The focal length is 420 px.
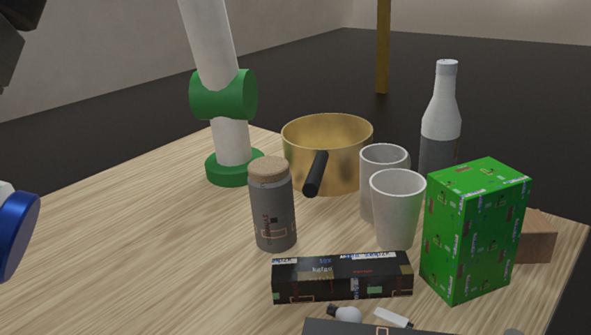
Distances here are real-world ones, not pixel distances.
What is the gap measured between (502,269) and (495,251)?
0.040 m

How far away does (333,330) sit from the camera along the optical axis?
450mm

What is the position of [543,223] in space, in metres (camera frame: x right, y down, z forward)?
(0.329, 0.074, 0.561)

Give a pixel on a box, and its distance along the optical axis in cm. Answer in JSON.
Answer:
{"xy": [472, 228], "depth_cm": 46.4}

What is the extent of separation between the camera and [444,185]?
47.0 centimetres

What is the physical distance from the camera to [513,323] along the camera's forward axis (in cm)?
48.8

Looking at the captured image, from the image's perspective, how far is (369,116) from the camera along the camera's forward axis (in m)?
2.881

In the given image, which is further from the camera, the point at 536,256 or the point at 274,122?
the point at 274,122

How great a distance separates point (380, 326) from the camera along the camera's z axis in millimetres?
450

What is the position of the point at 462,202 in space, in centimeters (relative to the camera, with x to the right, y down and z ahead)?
(17.7, 3.7, 44.8)

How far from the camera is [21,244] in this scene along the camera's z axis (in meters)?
0.287

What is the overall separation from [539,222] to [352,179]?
0.296 meters

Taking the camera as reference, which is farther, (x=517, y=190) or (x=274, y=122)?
(x=274, y=122)

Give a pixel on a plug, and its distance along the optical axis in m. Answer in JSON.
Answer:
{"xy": [392, 318], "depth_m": 0.500}

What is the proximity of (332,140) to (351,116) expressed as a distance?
0.070 meters

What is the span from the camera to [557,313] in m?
1.326

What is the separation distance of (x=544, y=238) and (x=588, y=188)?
1.709 m

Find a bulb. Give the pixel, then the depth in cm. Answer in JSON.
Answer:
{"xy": [344, 313], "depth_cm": 48.7}

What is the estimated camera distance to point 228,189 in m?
0.805

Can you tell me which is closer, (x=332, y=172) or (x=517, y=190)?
(x=517, y=190)
